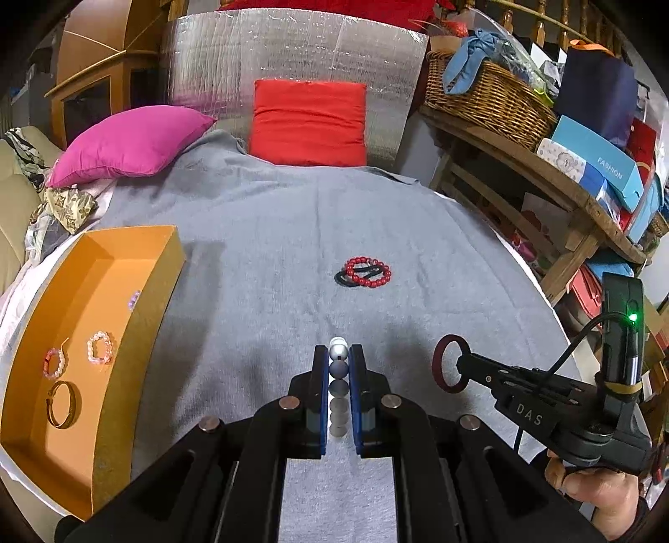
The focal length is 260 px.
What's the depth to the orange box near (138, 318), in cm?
Around 20.7 centimeters
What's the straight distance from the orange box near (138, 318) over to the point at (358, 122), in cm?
Around 88.9 centimeters
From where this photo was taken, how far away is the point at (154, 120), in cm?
Around 40.0 centimeters
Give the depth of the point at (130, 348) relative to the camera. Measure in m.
Around 0.188 meters
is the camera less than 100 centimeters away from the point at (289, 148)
Yes
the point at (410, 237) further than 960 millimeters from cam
No
